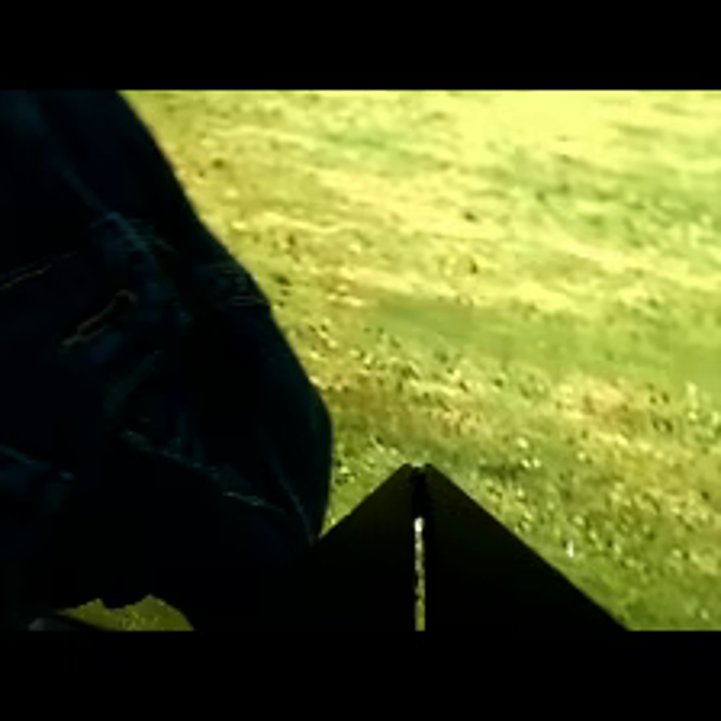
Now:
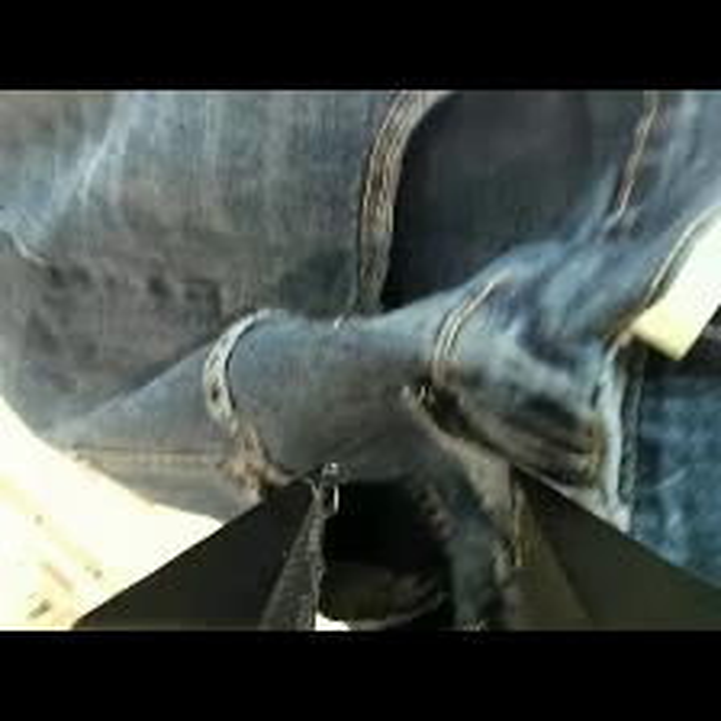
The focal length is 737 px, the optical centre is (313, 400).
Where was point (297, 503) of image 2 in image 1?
on the gripper
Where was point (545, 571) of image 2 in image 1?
on the gripper
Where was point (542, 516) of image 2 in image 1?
on the gripper
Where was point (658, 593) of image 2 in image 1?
on the gripper
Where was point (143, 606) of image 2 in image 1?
on the gripper
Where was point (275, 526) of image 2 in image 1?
on the gripper
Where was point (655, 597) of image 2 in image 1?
on the gripper
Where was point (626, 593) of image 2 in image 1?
on the gripper
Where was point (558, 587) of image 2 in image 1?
on the gripper
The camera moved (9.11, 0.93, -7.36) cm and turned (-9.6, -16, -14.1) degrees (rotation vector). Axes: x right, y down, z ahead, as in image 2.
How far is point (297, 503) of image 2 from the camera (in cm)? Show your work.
Match in image 1: it moves with the camera, so can't triangulate
Estimated depth ≈ 14.1 cm
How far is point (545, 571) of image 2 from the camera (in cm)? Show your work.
Match in image 1: it moves with the camera, so can't triangulate
Estimated depth ≈ 13.2 cm
